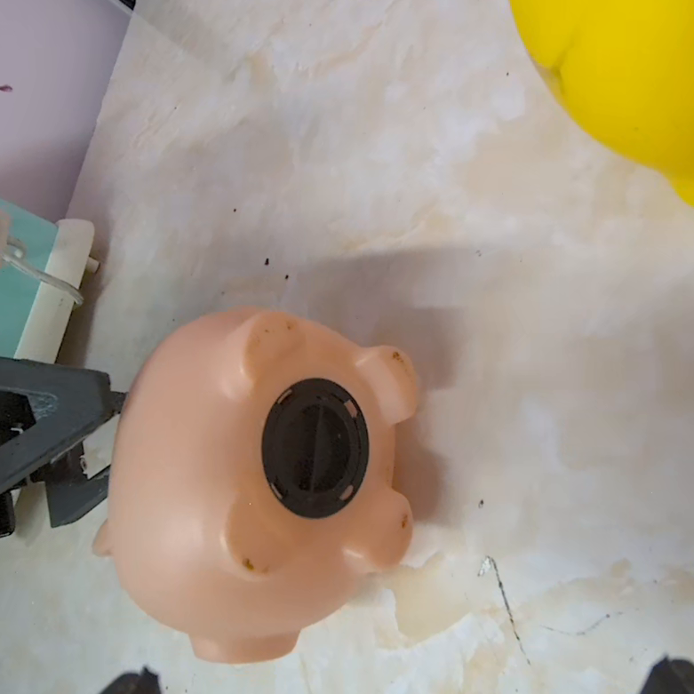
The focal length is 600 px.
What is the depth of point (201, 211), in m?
0.442
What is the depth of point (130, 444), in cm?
18.9
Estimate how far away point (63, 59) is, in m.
0.673
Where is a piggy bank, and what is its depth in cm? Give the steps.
Location: (258, 510)
Endpoints: (229, 662), (296, 317)
Size in pixels = √((296 - 229)² + (662 - 317)²) = 351 px
True size ≈ 10.7 cm
Depth = focal length × true size / size in pixels = 600 × 10.7 / 351 = 18.3 cm
